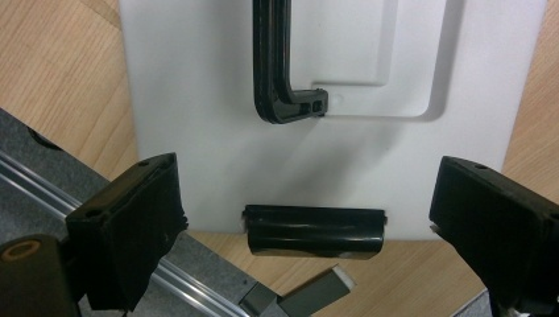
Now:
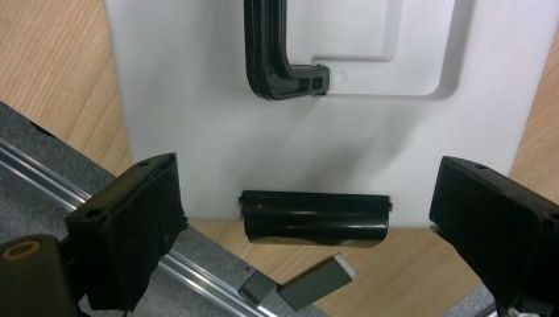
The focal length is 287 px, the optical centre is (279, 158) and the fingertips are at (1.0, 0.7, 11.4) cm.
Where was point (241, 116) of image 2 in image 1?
[247, 137]
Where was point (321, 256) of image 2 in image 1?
[319, 268]
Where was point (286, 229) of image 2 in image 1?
[286, 241]
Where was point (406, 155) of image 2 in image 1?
[400, 171]
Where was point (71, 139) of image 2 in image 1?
[82, 154]
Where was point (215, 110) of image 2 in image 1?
[223, 130]
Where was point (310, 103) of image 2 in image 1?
[310, 124]
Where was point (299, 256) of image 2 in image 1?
[299, 268]
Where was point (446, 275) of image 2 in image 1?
[441, 286]
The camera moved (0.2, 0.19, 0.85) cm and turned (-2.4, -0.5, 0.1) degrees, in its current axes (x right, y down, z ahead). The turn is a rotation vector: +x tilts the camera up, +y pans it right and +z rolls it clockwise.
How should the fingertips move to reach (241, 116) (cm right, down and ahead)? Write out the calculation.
Match in image 1: (247, 137)
Lens distortion: small
With the camera's turn undone = (247, 137) rotated by (2.4, 0.5, -0.1) degrees = (249, 125)
Disparity in y = 125 − 116 = 9 px, too small to triangulate
Estimated depth ≈ 12.3 cm
Right of the camera = (x − centre x) × depth / focal length = (241 − 279) × 12.3 / 287 = -1.6 cm
Down from the camera = (y − centre y) × depth / focal length = (116 − 158) × 12.3 / 287 = -1.8 cm
Offset = (right, down, depth) − fingertips = (-1.6, -1.8, 12.3) − (1.0, 0.7, 11.4) = (-2.6, -2.5, 0.9) cm
Between the fingers? no
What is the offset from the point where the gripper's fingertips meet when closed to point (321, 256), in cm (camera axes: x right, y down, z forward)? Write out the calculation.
Match in image 1: (319, 268)
Lens distortion: small
With the camera's turn undone = (319, 268) rotated by (2.4, 0.5, -0.1) degrees = (321, 254)
Disparity in y = 254 − 256 = -2 px, too small to triangulate
Estimated depth ≈ 17.1 cm
Right of the camera = (x − centre x) × depth / focal length = (321 − 279) × 17.1 / 287 = 2.5 cm
Down from the camera = (y − centre y) × depth / focal length = (256 − 158) × 17.1 / 287 = 5.8 cm
Offset = (right, down, depth) − fingertips = (2.5, 5.8, 17.1) − (1.0, 0.7, 11.4) = (1.5, 5.1, 5.7) cm
Between the fingers? no
